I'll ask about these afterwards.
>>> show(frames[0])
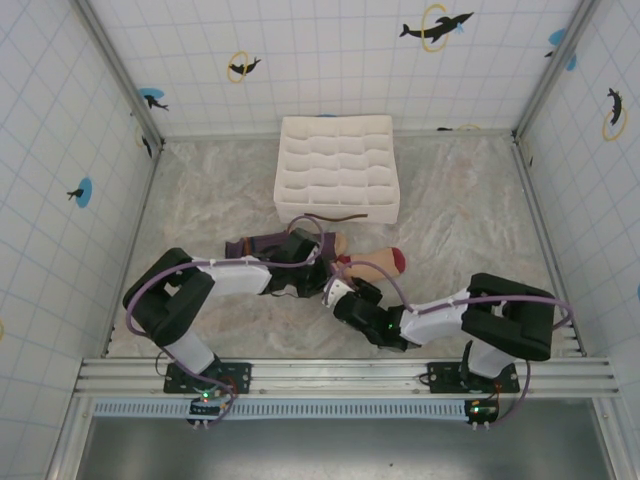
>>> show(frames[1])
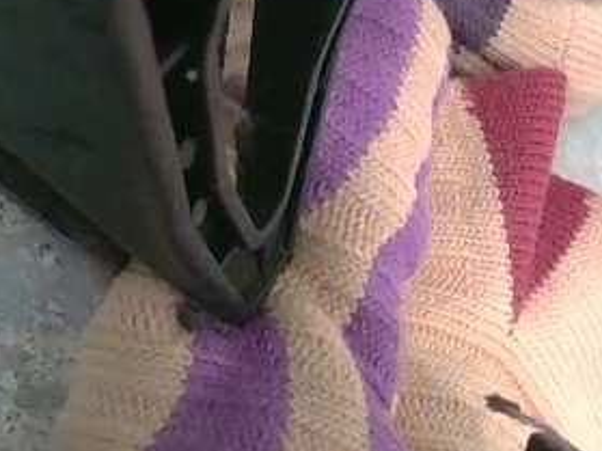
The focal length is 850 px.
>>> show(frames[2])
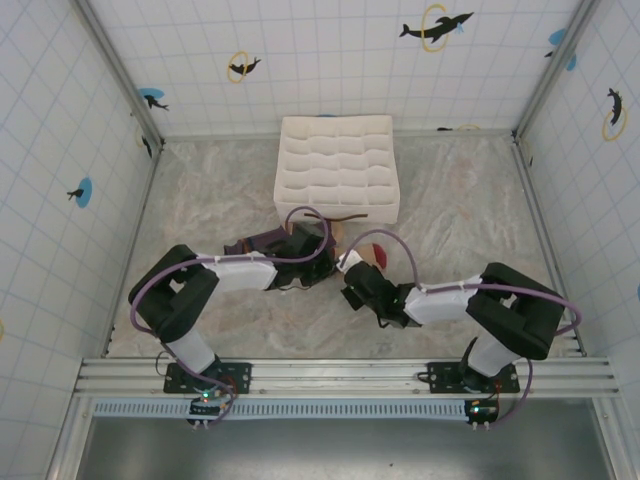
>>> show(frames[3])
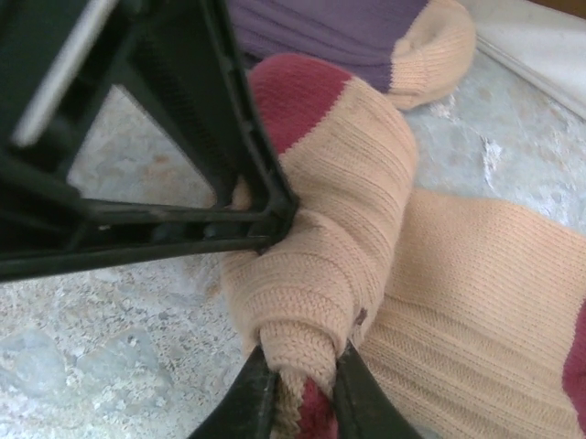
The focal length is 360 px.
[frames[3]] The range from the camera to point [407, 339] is 111 mm.
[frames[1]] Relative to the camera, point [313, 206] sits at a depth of 106 mm.
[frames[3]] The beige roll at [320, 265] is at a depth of 85 mm.
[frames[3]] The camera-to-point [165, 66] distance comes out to 71 mm.
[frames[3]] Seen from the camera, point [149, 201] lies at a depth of 130 mm.
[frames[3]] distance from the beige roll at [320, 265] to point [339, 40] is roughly 117 mm
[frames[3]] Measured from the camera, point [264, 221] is 89 mm away.
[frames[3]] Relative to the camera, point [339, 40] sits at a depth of 158 mm.
